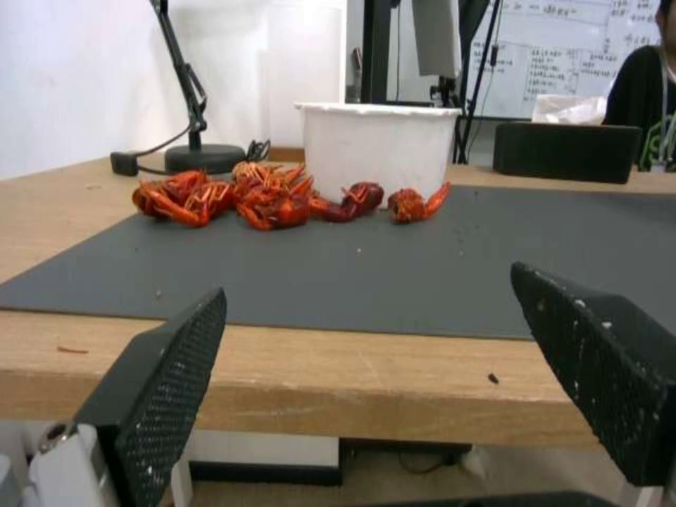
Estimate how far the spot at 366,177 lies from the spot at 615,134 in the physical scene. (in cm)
52.3
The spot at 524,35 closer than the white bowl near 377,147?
No.
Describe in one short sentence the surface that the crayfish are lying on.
The crayfish are lying on a dark gray mat on a table.
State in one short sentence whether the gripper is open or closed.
The gripper is open.
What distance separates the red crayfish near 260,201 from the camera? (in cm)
33.6
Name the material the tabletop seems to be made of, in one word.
Wood
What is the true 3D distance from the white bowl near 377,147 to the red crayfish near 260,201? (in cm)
13.6
